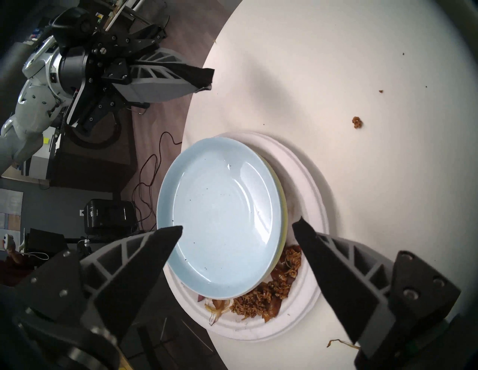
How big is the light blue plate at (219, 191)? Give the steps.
Physical size ~ 18.5 cm
Opposite edges: (210, 138), (228, 298)
Size in the image = sqrt((228 - 210)**2 + (298 - 138)**2) = 161 px
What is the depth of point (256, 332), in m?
0.173
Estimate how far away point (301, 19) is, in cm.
21.8
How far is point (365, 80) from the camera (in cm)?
16.5
